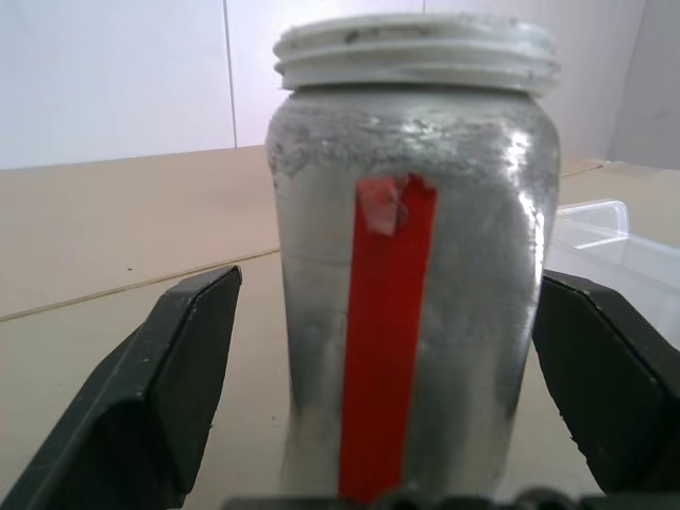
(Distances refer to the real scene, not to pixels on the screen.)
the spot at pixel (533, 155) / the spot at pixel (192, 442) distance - 7.0 cm
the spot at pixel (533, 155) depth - 6.1 cm
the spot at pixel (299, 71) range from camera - 6.5 cm
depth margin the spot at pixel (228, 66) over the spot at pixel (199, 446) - 55.6 cm
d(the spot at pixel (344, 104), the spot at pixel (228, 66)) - 65.0 cm
